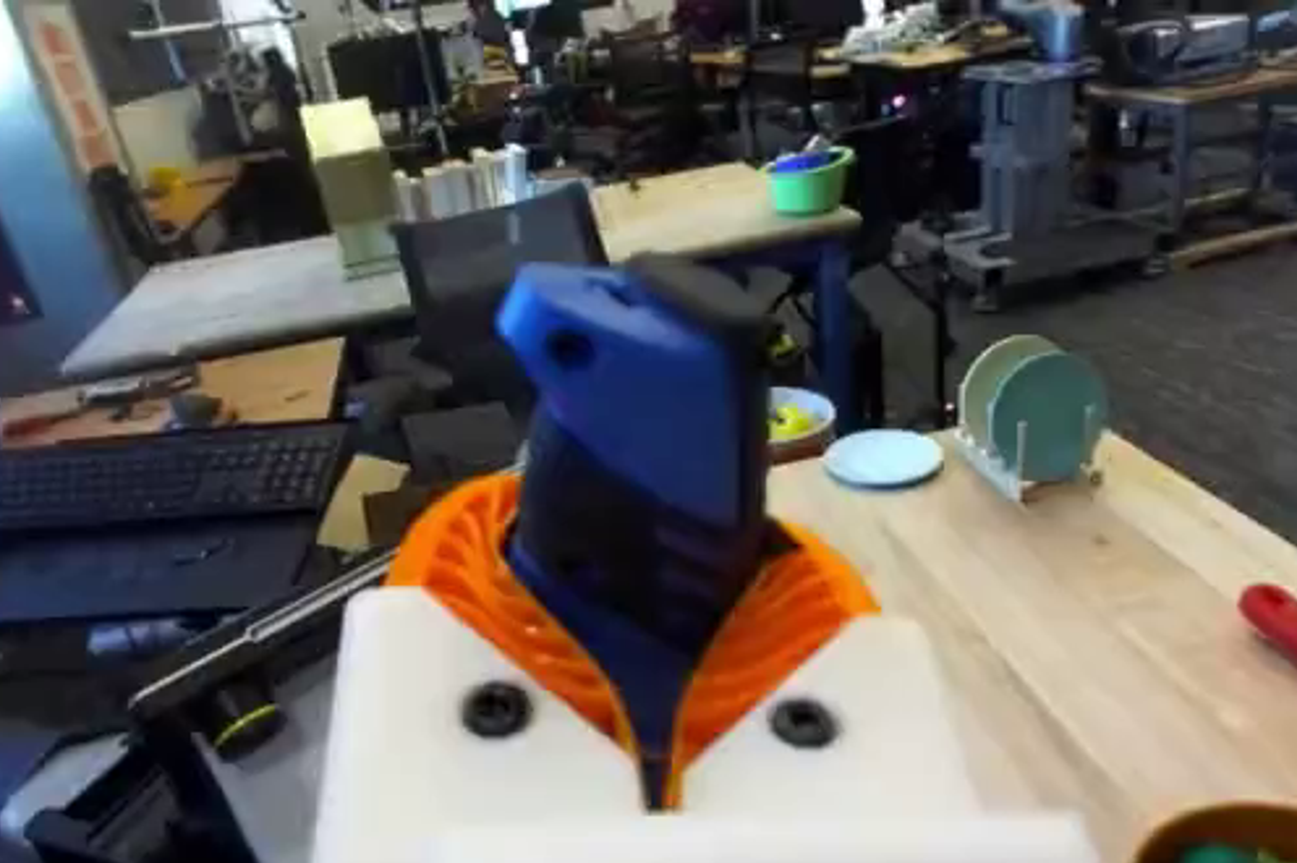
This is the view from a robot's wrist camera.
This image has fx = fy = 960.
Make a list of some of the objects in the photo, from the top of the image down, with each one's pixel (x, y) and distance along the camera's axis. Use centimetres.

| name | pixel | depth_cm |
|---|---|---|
| black monitor | [385, 71] | 489.2 |
| green basket | [822, 189] | 242.2 |
| green plate | [994, 364] | 87.9 |
| green plate | [1052, 393] | 85.3 |
| white bowl | [817, 406] | 107.3 |
| light blue plate | [879, 458] | 95.0 |

